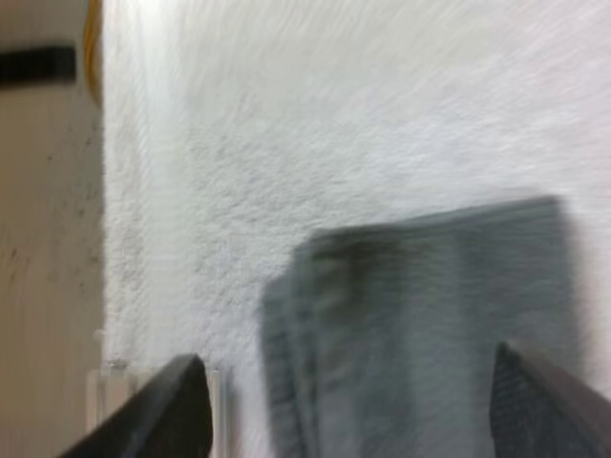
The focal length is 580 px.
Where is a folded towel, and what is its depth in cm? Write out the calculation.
Pixel: (430, 316)
Edges: (261, 368), (582, 315)
Span in the image = √((582 − 261)² + (368 − 315)²) = 325 px
Physical span ≈ 14.5 cm
Depth = focal length × physical span ÷ span in the image = 580 × 14.5 ÷ 325 = 25.9 cm
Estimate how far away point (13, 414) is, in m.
0.99
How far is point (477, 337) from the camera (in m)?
0.25
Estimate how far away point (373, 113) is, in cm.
26.7
